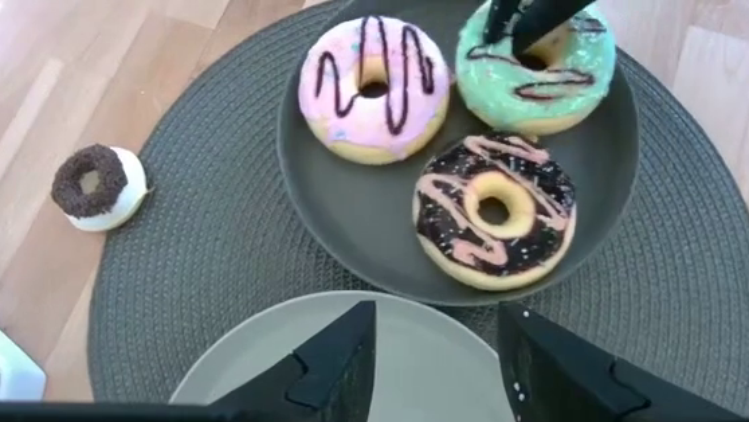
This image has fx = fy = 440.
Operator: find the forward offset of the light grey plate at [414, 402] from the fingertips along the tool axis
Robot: approx. 8.4 cm
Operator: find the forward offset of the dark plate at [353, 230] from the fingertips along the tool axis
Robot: approx. 12.9 cm
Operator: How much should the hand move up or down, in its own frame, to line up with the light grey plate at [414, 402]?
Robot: down 9.5 cm
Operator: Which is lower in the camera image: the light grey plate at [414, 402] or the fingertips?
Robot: the light grey plate at [414, 402]
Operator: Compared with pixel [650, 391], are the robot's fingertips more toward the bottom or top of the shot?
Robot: top
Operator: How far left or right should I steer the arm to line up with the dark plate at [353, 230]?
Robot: left 2.8 cm
